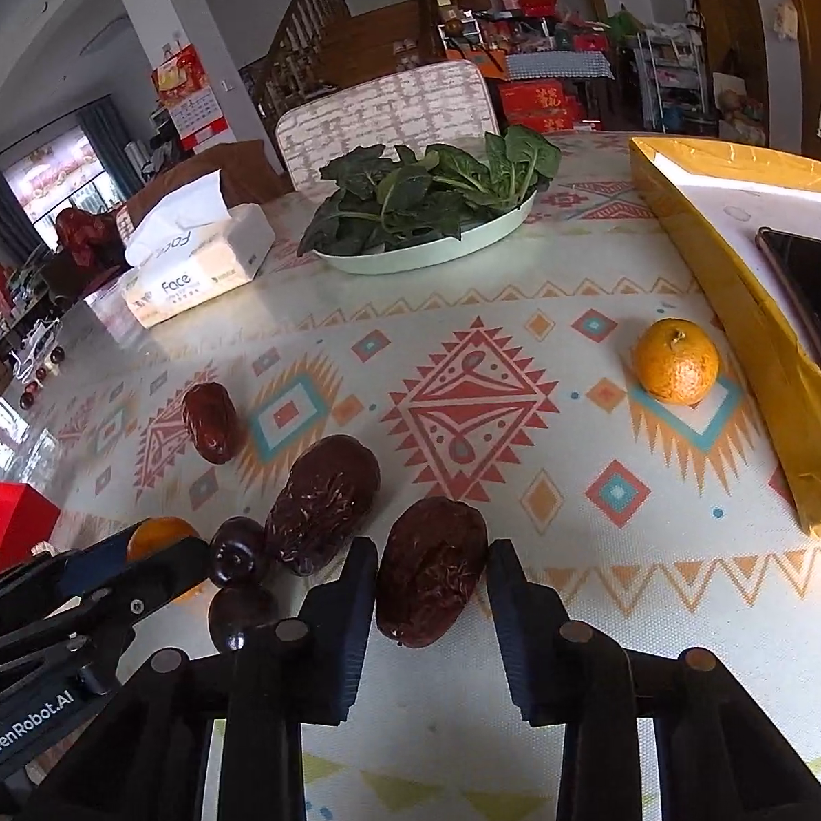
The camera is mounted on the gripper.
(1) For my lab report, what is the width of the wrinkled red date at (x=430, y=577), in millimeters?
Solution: I'd estimate 28 millimeters.
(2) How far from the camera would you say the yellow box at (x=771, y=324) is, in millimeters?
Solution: Approximately 105 millimeters.
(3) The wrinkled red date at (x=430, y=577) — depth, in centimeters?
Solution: It's roughly 10.9 centimeters from the lens.
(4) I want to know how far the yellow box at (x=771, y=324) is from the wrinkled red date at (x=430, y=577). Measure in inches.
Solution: Roughly 5.5 inches in a straight line.
